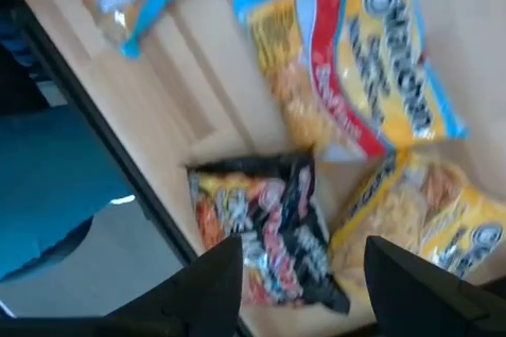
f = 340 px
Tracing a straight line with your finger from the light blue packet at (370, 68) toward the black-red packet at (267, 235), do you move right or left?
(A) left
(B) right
(A) left
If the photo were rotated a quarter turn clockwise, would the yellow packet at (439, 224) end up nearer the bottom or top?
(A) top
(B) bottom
(B) bottom
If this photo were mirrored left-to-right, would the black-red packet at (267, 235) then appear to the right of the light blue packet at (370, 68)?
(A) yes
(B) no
(A) yes
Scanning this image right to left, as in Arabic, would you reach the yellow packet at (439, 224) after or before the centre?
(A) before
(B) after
(A) before
